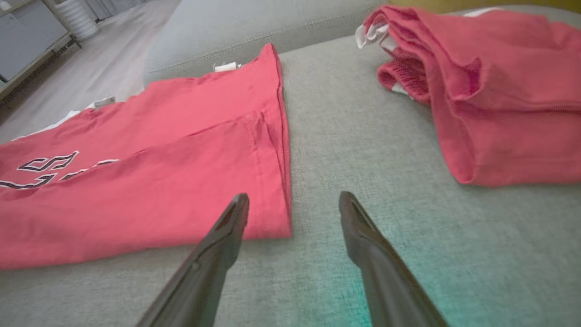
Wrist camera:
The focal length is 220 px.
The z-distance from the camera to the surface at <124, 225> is 14.1 centimetres.
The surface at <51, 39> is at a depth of 189.3 centimetres.
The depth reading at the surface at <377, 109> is 16.8 centimetres.
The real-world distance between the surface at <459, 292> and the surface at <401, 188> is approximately 5.6 centimetres.
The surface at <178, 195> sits 14.8 centimetres from the camera.
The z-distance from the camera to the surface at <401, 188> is 12.7 centimetres.
